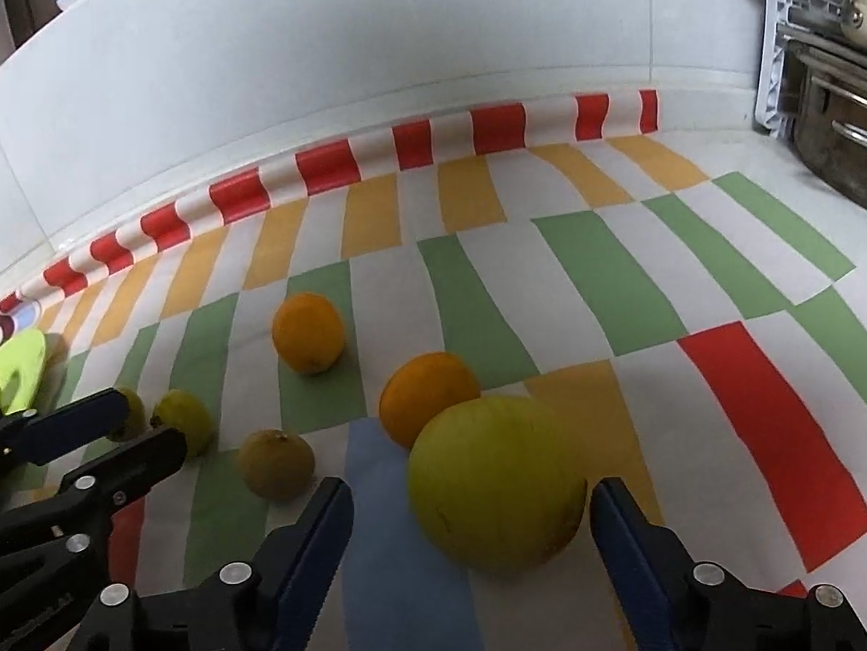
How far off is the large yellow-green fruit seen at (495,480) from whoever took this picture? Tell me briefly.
Its depth is about 10.4 cm.

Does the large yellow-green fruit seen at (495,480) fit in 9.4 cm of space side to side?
Yep

